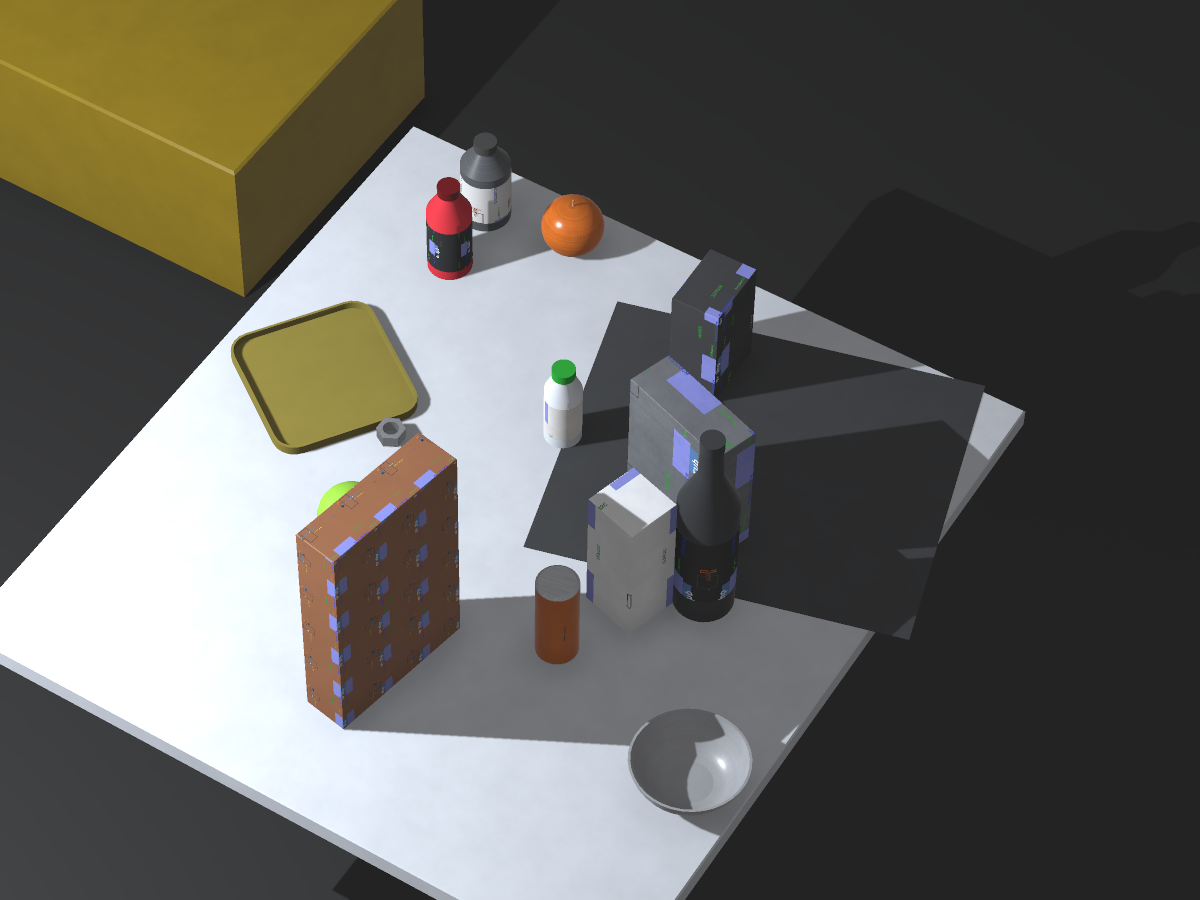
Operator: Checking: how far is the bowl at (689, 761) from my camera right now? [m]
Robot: 4.61 meters
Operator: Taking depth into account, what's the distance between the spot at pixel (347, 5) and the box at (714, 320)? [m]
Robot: 1.26 meters
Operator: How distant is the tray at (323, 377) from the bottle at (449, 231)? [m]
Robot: 0.25 meters
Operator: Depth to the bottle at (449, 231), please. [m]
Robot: 5.00 meters
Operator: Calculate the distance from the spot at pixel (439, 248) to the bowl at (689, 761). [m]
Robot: 0.81 meters
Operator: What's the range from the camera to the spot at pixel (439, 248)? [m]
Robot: 5.03 meters
